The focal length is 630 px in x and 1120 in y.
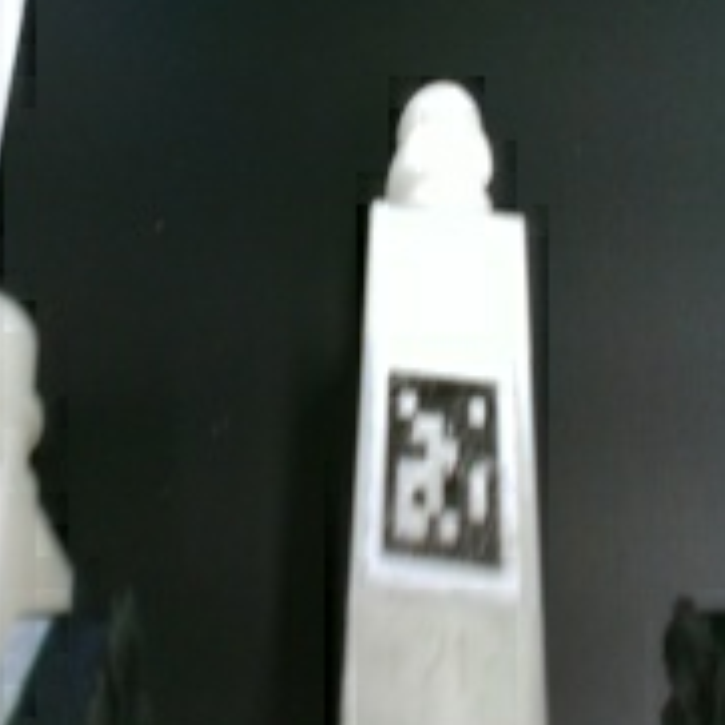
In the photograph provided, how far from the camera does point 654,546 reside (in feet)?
0.45

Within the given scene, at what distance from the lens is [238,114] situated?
0.17m

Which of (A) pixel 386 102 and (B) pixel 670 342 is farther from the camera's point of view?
(A) pixel 386 102

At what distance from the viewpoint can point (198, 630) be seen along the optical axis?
129mm

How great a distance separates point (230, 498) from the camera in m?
0.14

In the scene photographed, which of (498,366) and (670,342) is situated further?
(670,342)

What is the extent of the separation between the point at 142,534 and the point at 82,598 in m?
0.01

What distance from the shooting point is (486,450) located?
108 millimetres

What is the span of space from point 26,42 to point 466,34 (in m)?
0.13

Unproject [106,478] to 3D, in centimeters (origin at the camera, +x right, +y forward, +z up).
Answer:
(-5.6, 14.0, -1.4)

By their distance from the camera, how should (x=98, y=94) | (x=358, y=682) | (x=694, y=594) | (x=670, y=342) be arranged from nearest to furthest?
(x=358, y=682)
(x=694, y=594)
(x=670, y=342)
(x=98, y=94)

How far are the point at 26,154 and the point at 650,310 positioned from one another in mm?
163

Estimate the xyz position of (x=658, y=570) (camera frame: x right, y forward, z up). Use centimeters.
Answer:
(6.3, 13.5, -2.5)

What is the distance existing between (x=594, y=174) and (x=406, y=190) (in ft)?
0.21

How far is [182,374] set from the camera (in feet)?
0.49

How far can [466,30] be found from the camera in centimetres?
18.7

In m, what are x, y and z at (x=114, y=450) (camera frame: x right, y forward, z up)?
(-0.055, 0.142, -0.011)

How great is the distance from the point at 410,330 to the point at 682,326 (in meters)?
0.08

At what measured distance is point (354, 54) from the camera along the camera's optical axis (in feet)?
0.60

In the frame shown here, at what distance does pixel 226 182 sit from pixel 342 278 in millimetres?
36

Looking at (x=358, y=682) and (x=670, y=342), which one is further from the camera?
(x=670, y=342)

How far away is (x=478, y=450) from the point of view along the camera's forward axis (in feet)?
0.35

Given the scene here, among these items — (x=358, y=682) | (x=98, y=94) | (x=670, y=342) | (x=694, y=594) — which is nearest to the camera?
(x=358, y=682)
